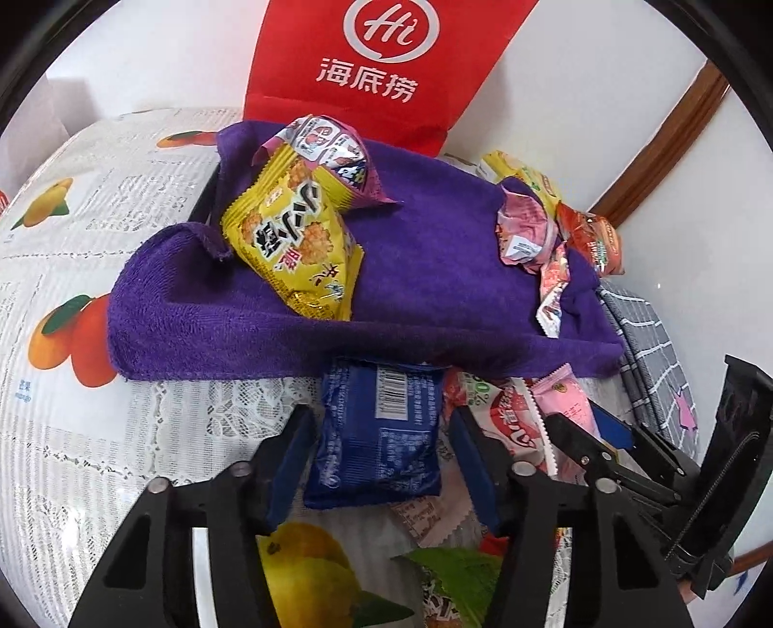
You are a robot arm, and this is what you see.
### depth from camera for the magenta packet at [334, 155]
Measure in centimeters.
15.0 centimeters from the camera.

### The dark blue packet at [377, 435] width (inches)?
Just about 1.8 inches.

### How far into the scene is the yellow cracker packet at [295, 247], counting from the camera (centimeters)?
The depth is 12.0 centimeters.

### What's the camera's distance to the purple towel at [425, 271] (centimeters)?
20.1 centimeters or so.

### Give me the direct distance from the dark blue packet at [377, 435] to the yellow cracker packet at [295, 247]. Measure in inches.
3.3 inches or so.

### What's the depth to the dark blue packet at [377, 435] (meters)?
0.103 meters from the camera.

